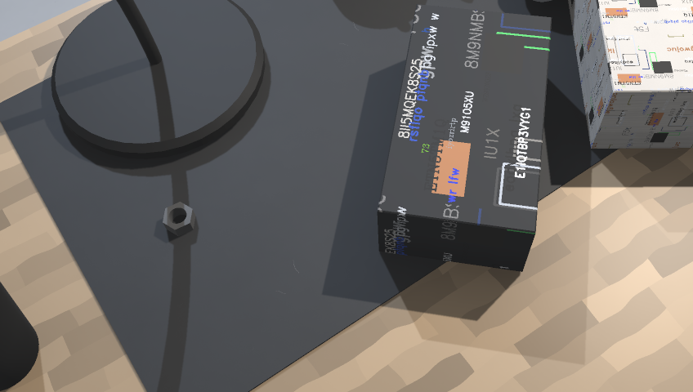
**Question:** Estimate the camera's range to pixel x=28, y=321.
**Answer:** 49.6cm

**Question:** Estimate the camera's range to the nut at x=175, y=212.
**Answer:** 54.3cm

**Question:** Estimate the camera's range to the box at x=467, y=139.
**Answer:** 49.7cm

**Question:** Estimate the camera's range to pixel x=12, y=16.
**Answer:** 193.0cm

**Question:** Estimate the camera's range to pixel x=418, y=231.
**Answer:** 48.8cm

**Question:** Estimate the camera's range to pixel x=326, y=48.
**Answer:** 61.6cm

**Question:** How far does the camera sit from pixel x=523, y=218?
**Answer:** 46.7cm

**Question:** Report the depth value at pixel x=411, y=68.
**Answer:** 52.8cm

